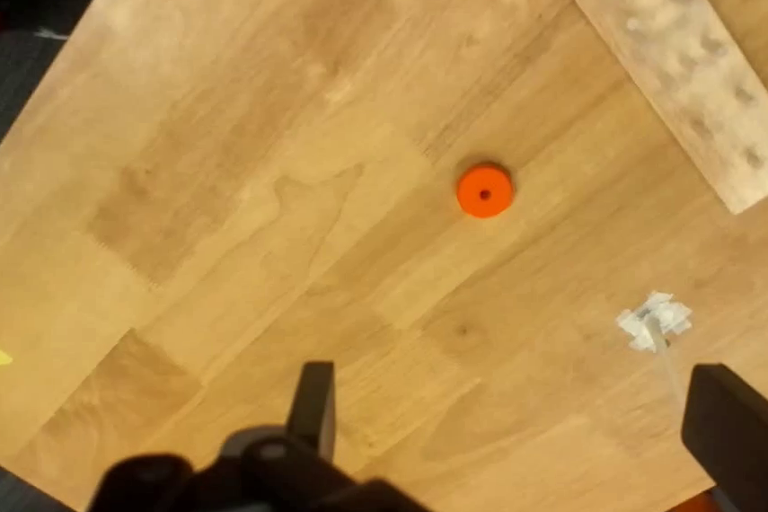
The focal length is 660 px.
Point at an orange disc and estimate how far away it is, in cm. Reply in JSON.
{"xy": [485, 190], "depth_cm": 44.0}
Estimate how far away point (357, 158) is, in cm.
44.3
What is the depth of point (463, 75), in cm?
41.0
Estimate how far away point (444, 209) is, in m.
0.457
